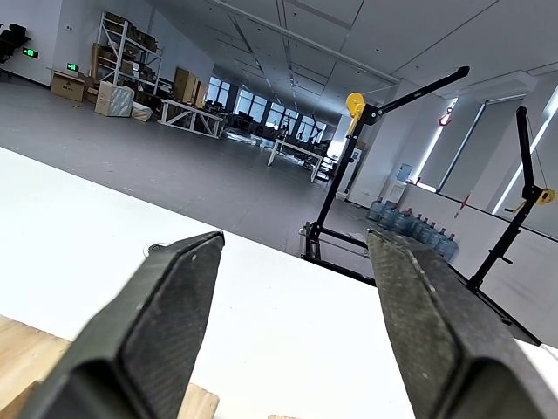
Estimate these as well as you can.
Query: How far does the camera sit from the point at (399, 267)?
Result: 7.4 cm
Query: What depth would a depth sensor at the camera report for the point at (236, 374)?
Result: 22.4 cm
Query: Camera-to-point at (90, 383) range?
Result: 4.7 cm
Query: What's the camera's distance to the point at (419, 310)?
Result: 6.4 cm
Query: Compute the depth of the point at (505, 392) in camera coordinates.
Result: 4.5 cm
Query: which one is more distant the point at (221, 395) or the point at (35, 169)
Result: the point at (35, 169)
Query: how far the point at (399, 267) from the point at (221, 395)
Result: 19.5 cm
